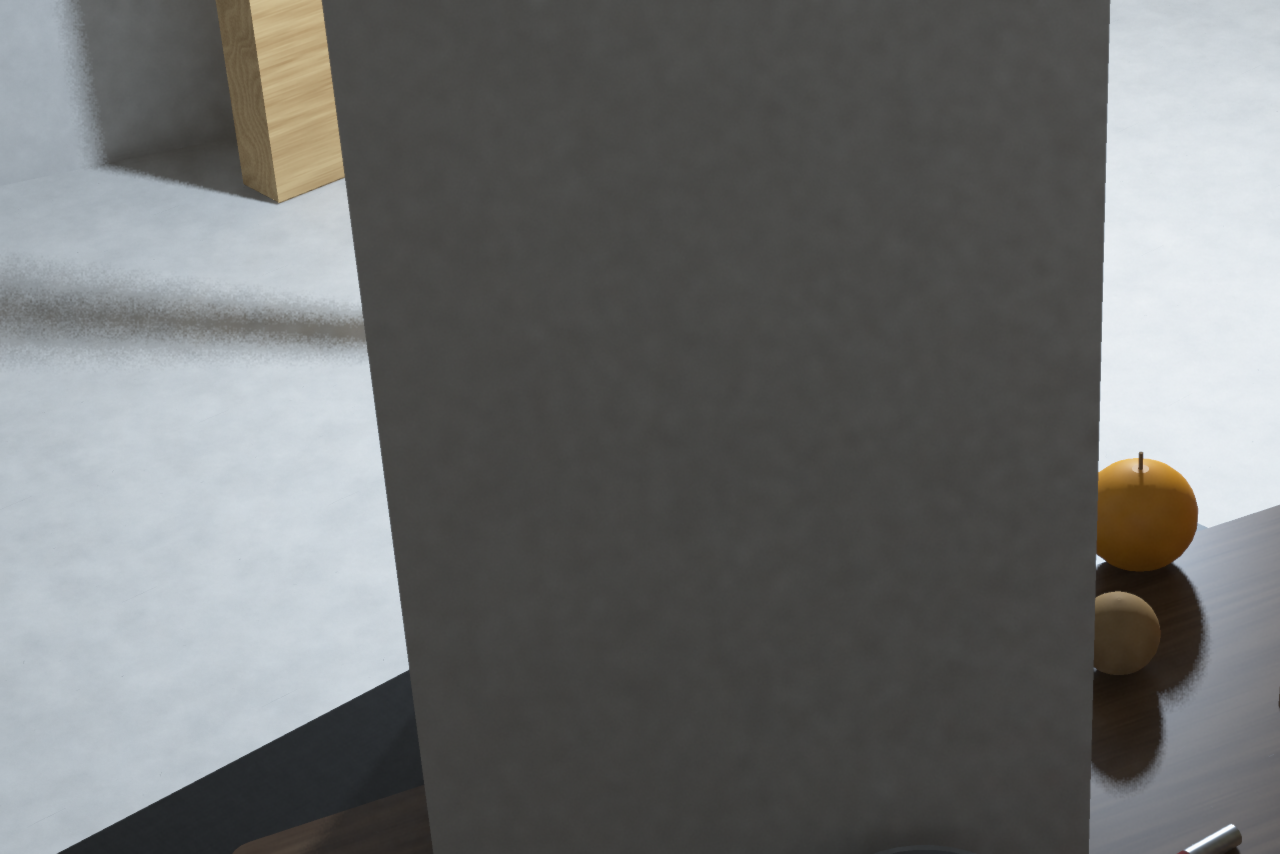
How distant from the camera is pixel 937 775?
3.700 feet

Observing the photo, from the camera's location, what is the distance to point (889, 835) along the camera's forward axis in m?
1.142

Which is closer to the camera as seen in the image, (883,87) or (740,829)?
(883,87)

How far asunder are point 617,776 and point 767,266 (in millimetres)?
239

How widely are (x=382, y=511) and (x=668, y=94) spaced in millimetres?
1877

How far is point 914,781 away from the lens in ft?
3.702

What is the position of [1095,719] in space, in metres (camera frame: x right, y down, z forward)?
(0.230, 0.148, 1.368)

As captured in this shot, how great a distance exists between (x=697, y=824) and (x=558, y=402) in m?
0.212

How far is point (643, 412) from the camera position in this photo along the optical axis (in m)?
1.029

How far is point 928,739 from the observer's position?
1118 mm

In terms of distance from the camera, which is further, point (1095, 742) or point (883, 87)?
point (1095, 742)

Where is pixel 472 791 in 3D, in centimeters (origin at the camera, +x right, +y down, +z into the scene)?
(-6.9, 15.0, 111.3)

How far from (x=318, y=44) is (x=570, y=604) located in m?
2.442

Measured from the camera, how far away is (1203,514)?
2.705m

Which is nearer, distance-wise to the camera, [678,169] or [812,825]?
[678,169]

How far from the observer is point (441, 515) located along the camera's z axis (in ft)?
3.429

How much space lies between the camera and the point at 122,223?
3.450 meters
